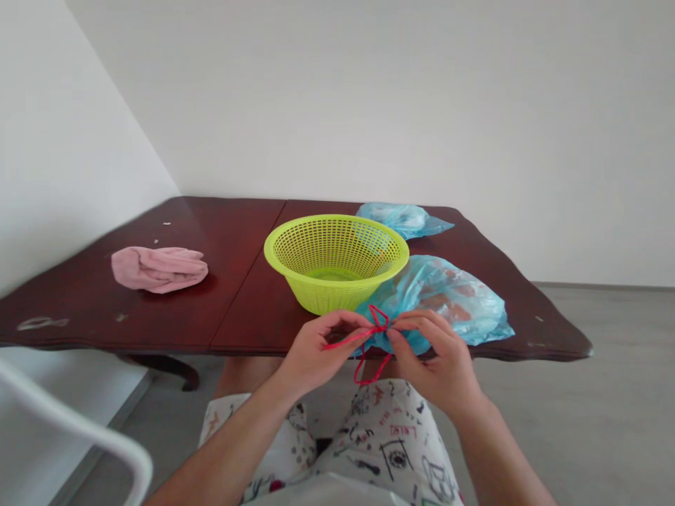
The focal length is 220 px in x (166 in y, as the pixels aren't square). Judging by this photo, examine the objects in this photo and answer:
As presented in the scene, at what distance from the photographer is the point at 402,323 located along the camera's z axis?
0.295m

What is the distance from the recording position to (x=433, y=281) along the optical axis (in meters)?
0.414

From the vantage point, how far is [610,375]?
44.64 inches

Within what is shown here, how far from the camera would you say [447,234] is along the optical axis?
0.849m

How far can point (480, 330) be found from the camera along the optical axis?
1.253 feet

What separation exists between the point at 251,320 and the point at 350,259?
297 millimetres

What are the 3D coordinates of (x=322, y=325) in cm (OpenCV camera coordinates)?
(-2.0, 13.0, 29.8)

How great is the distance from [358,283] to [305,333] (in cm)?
11.7

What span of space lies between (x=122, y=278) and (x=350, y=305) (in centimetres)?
52.5

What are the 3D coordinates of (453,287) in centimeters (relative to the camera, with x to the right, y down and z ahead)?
(21.7, 8.5, 40.8)

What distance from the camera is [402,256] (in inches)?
15.07

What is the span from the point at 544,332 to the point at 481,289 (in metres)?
0.279

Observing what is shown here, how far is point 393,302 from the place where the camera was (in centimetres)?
35.6

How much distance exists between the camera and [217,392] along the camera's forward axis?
0.547 m

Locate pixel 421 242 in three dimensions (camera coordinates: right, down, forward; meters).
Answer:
(0.332, -0.057, 0.852)

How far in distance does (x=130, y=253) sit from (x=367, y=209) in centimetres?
63.6

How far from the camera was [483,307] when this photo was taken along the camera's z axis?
38.3cm

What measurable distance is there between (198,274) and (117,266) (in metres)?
0.168
